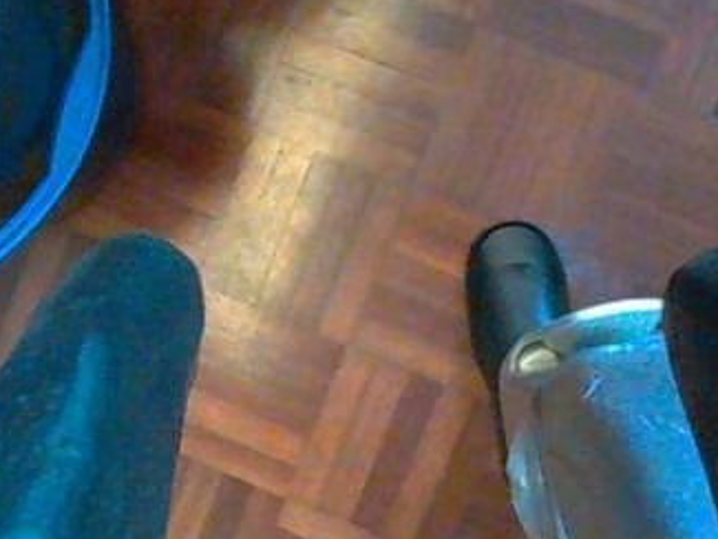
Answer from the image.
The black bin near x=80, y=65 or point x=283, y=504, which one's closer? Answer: The black bin near x=80, y=65
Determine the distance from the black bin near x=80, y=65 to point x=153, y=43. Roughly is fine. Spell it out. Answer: Sixteen centimetres
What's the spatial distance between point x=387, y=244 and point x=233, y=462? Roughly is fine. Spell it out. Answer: Twenty centimetres
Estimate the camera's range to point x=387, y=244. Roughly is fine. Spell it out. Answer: Sixty-four centimetres
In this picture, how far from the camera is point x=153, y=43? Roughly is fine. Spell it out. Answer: Sixty-five centimetres
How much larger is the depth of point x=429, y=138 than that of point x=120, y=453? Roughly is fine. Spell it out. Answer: Fifty-seven centimetres
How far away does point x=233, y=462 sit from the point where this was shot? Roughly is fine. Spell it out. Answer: Sixty-seven centimetres
